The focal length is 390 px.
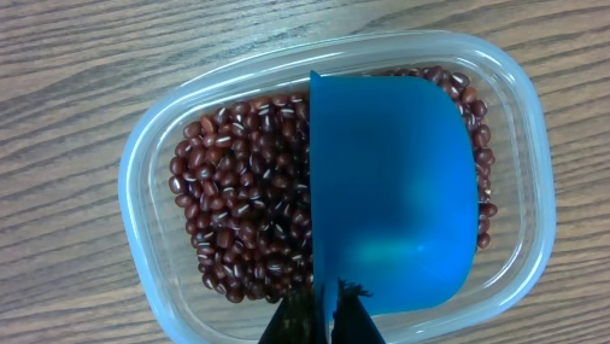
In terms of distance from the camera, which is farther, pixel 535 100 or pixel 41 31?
pixel 41 31

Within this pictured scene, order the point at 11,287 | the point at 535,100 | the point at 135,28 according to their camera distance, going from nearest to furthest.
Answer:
the point at 535,100
the point at 135,28
the point at 11,287

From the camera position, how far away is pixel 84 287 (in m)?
0.225

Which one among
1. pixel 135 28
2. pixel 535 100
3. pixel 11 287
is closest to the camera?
pixel 535 100

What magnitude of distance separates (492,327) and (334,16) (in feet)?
0.669

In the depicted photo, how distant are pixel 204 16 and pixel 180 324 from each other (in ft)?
0.476

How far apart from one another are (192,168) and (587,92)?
0.215 meters

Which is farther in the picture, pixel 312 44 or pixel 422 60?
pixel 312 44

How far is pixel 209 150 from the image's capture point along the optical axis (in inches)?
6.32

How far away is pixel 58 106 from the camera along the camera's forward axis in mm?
208

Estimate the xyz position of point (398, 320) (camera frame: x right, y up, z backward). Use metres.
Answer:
(0.038, -0.060, -0.158)

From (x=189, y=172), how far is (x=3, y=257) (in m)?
0.136

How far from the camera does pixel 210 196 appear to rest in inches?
6.43

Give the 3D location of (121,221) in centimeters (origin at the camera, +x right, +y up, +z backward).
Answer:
(-9.9, -2.7, -21.9)

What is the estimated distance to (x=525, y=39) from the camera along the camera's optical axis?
20.3 centimetres

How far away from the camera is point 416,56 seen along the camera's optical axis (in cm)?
14.2

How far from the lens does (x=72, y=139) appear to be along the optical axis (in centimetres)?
21.1

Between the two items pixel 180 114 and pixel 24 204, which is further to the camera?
pixel 24 204

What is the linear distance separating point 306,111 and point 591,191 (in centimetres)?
18.1

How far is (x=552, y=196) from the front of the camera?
0.143 m

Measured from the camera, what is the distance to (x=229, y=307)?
8.81 inches

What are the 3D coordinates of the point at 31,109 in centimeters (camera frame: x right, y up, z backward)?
(-14.0, 3.2, -20.8)

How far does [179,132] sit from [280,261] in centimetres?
6.6
